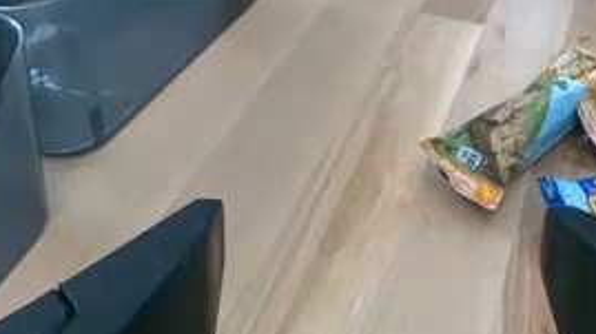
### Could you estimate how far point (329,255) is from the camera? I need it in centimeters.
28.0 cm

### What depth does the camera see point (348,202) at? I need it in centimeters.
29.9 cm

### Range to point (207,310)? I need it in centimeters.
9.7 cm

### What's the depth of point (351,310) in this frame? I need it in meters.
0.261 m

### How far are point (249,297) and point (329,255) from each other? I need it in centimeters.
3.5 cm

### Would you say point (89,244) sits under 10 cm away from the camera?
no

